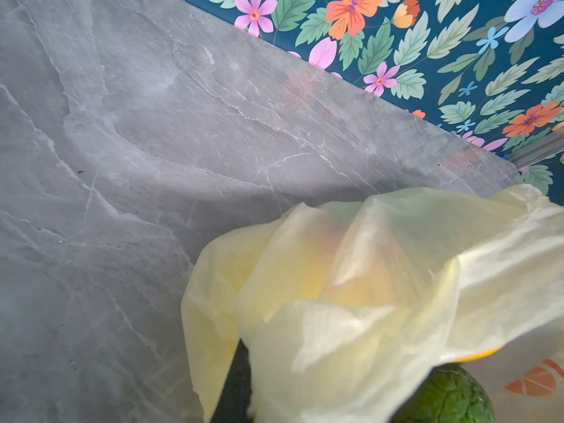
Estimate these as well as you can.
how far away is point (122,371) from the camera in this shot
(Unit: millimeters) 122 millimeters
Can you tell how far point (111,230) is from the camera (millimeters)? 146 millimeters
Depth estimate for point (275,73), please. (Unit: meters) 0.312 meters
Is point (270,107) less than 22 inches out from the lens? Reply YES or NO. YES
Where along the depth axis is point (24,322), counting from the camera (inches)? 4.3 inches
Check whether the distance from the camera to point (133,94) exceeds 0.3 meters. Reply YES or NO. NO
